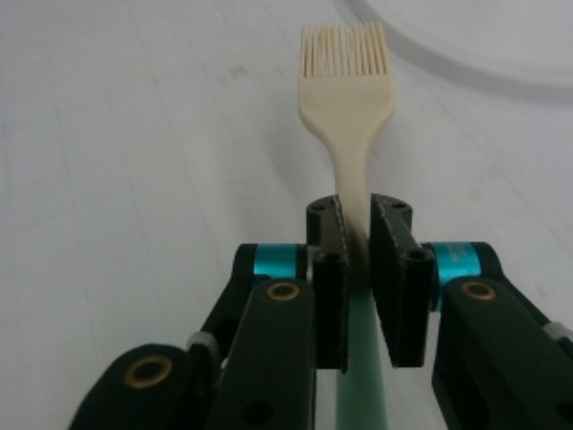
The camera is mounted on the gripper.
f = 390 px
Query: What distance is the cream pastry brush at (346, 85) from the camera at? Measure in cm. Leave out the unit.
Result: 12.0
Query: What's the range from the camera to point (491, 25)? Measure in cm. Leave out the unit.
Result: 18.6
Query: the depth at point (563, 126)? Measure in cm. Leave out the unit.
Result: 16.4
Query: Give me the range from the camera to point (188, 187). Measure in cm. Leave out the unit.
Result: 16.4
